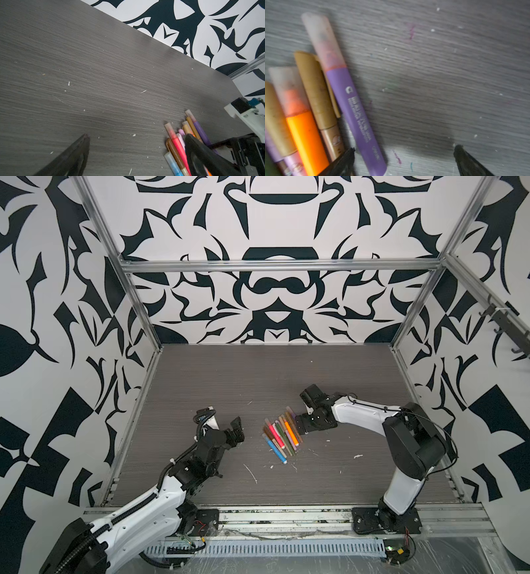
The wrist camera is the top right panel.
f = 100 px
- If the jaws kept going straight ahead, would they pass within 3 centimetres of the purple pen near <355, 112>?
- no
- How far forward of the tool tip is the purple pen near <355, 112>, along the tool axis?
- ~1.0 centimetres
